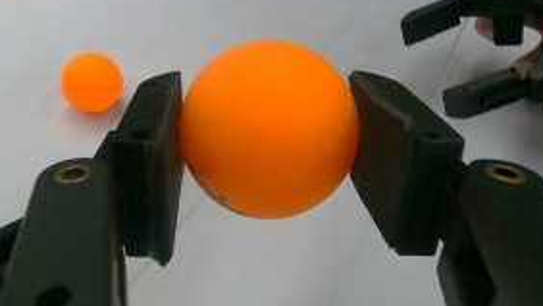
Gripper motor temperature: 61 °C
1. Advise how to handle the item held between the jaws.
Grip it gently and evenly from both sides so it doesn't get dented or slip out.
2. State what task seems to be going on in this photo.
Picking up balls
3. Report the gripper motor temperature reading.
The gripper motor temperature is 61 °C.
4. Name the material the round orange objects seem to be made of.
Smooth plastic
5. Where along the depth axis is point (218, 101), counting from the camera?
approx. 3.9 inches
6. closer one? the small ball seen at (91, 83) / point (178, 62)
the small ball seen at (91, 83)
